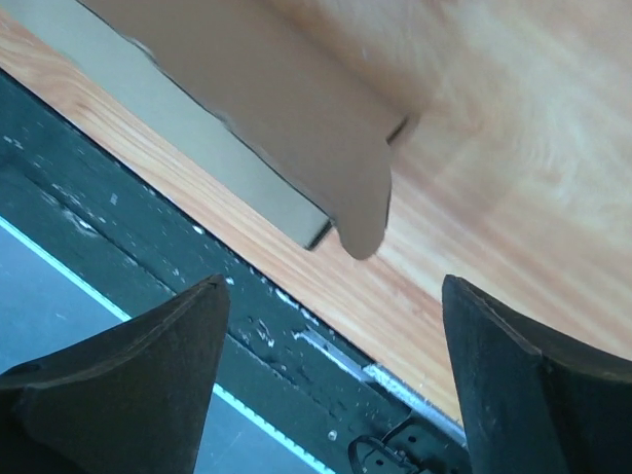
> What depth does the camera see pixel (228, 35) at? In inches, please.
5.5 inches
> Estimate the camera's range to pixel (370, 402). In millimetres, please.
334 millimetres
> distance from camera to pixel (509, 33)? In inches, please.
8.2 inches
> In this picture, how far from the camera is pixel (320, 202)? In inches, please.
5.0 inches
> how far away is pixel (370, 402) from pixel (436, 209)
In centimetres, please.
16.4 centimetres
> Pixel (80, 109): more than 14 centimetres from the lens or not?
yep
